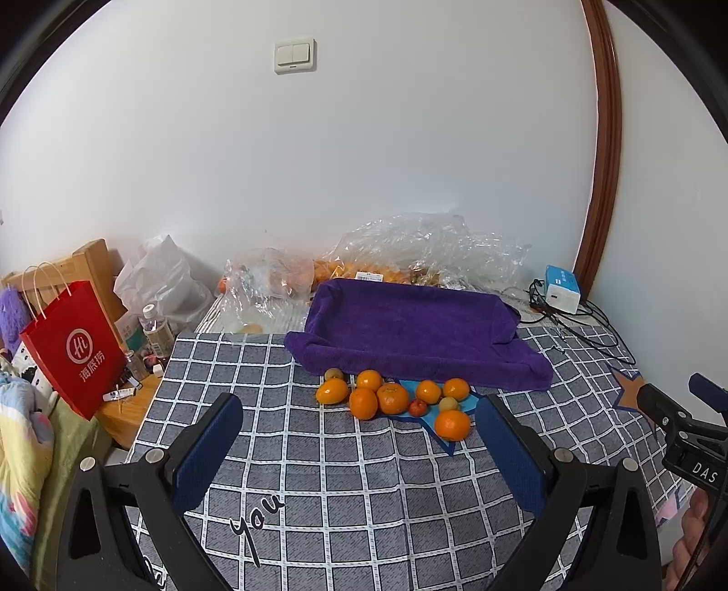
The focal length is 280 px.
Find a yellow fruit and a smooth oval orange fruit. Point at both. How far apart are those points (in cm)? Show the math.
Yellow fruit: at (335, 388), depth: about 33.8 cm
Smooth oval orange fruit: at (451, 423), depth: about 28.8 cm
Offset in the image plane: about 13.7 cm
Depth offset = 33.8 - 28.8 = 5.0 cm
Total distance = sqrt(offset in the image plane^2 + depth offset^2) = sqrt(13.7^2 + 5.0^2) = 14.6 cm
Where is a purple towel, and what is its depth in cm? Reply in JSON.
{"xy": [392, 329], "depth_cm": 46.9}
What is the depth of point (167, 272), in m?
0.510
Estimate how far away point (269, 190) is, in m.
0.570
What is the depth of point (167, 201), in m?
0.563
